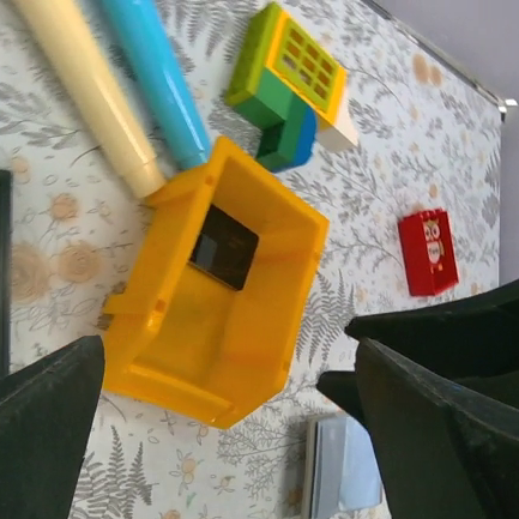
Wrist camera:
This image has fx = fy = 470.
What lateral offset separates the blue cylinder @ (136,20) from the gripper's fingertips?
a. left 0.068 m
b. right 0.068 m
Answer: a
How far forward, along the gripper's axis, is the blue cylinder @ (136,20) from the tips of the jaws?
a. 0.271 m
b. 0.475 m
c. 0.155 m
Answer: a
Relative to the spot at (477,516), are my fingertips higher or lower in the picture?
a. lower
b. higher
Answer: b
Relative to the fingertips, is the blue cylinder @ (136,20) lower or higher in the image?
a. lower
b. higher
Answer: b
